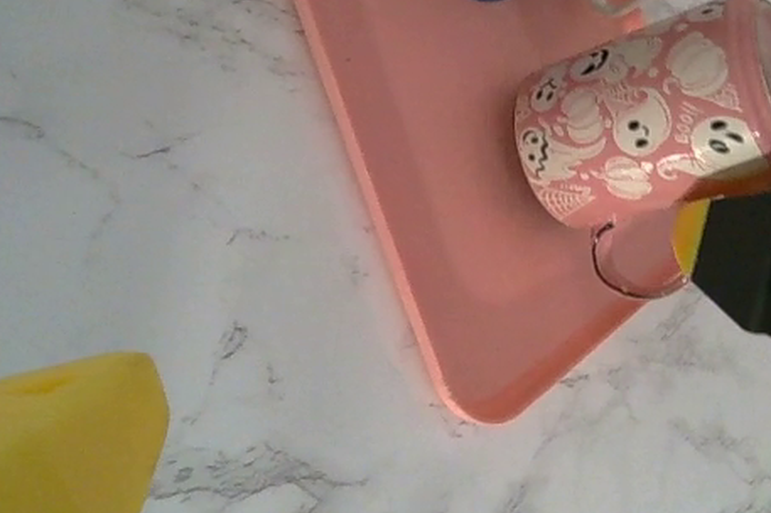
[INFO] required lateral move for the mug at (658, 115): right
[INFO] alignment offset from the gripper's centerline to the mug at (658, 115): 69 millimeters to the right, then 39 millimeters down
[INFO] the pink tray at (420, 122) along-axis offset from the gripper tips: 217 millimeters
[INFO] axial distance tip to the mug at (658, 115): 192 millimeters
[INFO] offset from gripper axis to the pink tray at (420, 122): 35 millimeters to the left, then 54 millimeters down
